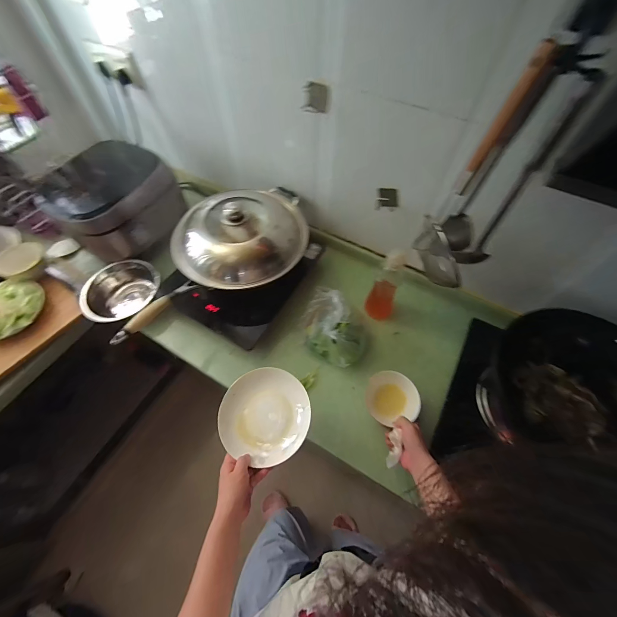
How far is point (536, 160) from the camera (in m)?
0.431
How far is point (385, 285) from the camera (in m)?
0.685
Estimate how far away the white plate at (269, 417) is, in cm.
54.9
